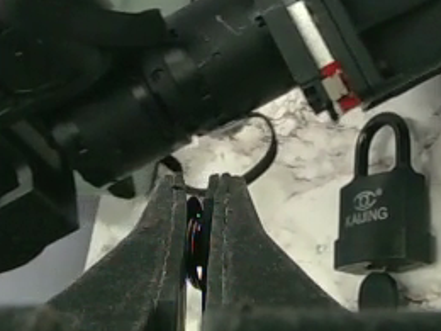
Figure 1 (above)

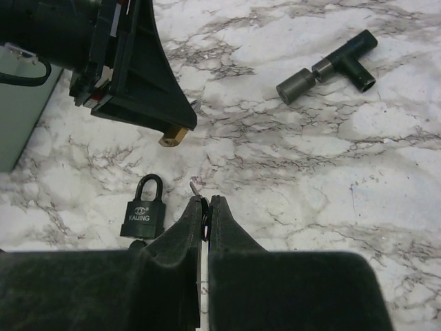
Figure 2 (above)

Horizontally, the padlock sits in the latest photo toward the left.
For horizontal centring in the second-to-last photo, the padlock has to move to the left.
